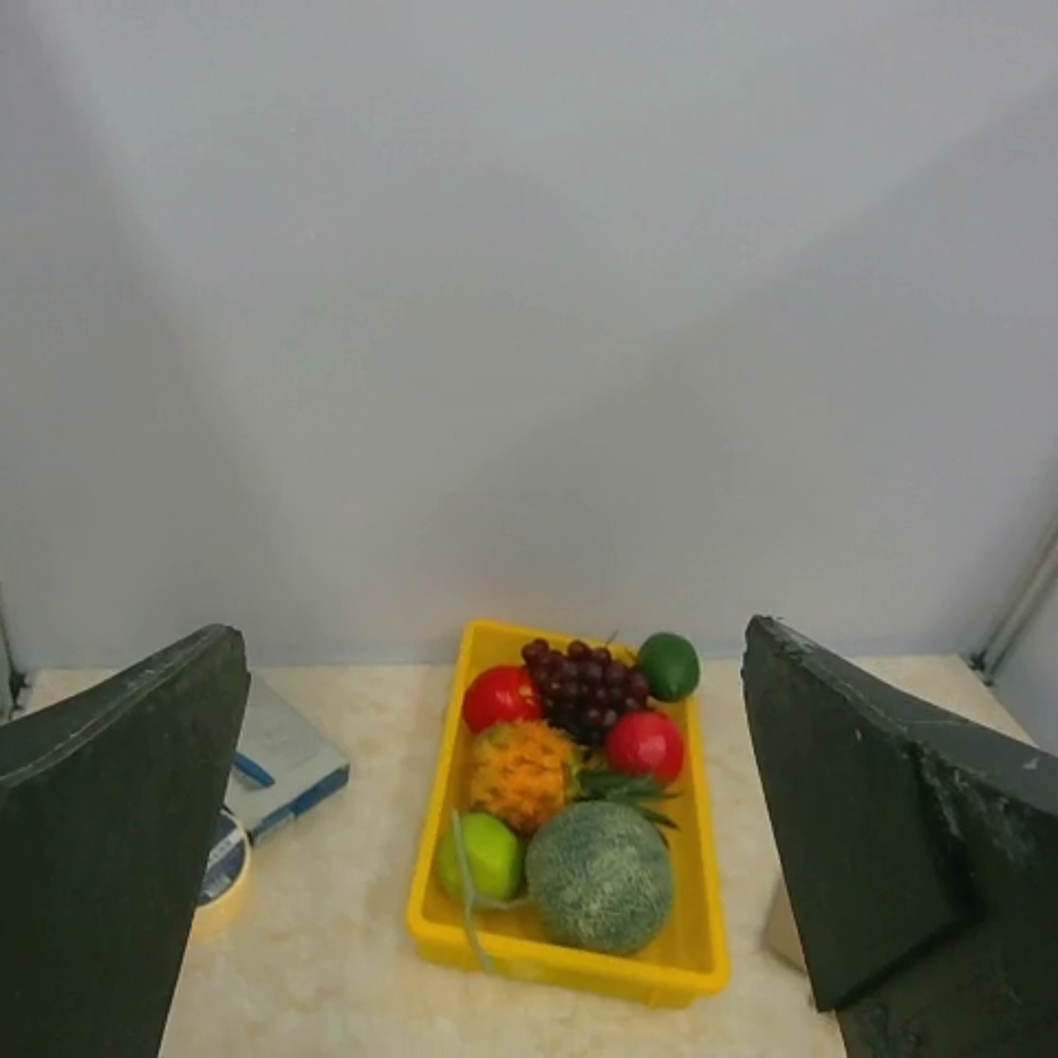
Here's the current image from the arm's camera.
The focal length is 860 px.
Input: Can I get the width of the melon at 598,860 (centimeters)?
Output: Maybe 10.9 centimeters.
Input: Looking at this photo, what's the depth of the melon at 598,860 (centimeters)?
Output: Its depth is about 64.2 centimeters.
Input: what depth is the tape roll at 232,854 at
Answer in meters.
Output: Looks like 0.695 meters.
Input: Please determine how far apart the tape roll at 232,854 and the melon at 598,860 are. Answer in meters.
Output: That's roughly 0.295 meters.
